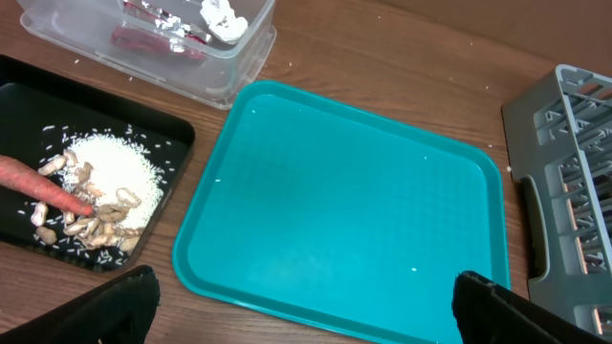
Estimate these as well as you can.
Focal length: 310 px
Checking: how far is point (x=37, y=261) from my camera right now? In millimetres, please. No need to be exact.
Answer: It's 313 millimetres away.
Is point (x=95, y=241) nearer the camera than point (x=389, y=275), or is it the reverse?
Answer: Point (x=95, y=241) is closer to the camera.
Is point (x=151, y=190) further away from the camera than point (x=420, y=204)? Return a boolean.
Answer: False
